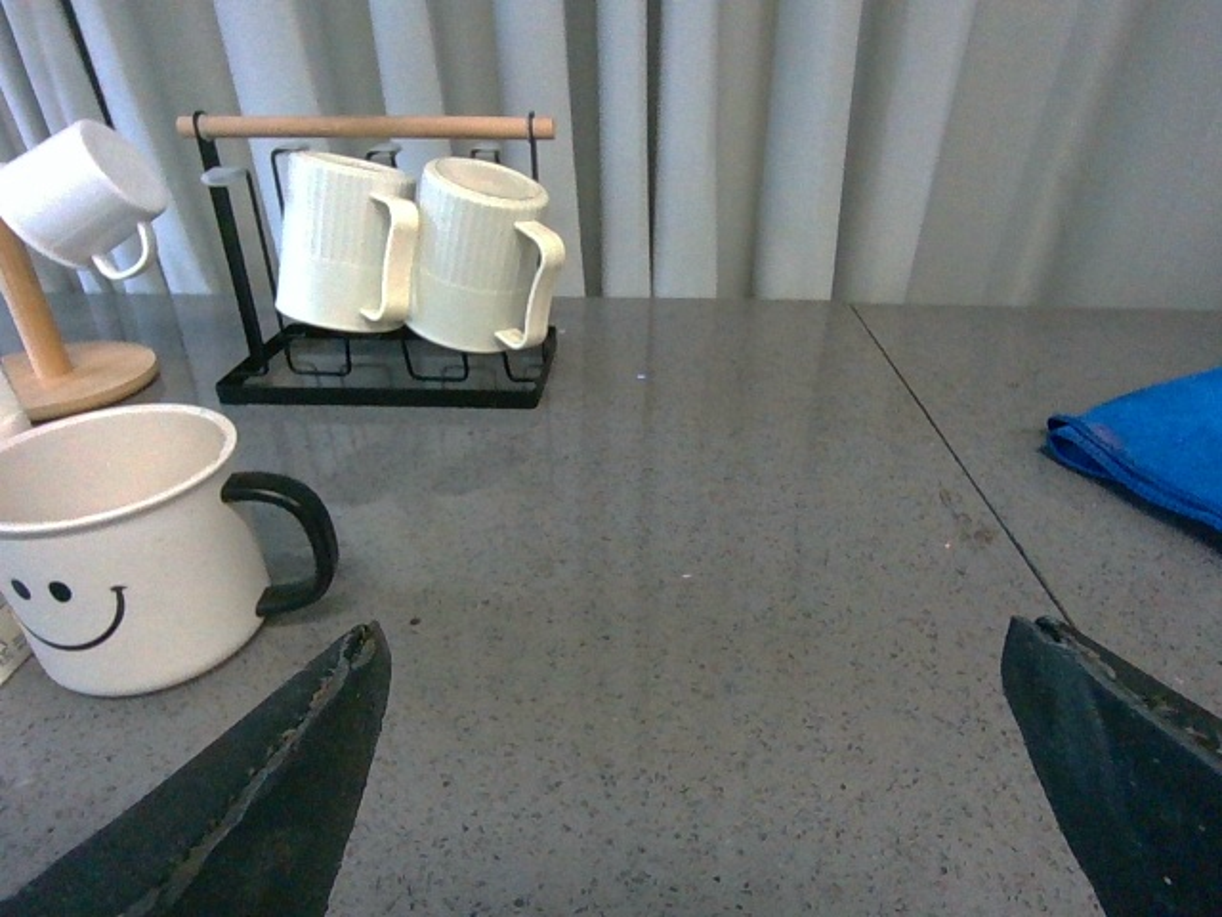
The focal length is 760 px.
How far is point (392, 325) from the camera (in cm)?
48.7
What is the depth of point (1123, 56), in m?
0.66
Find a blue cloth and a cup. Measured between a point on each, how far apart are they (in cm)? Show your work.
Blue cloth: pixel (1146, 444), depth ≈ 43.6 cm
Cup: pixel (125, 545), depth ≈ 26.4 cm
Offset in the image plane ≈ 48.1 cm
Depth offset = 43.6 − 26.4 = 17.2 cm
Distance = √(offset in the image plane² + depth offset²) = √(48.1² + 17.2²) = 51.1 cm
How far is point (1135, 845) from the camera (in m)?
0.08
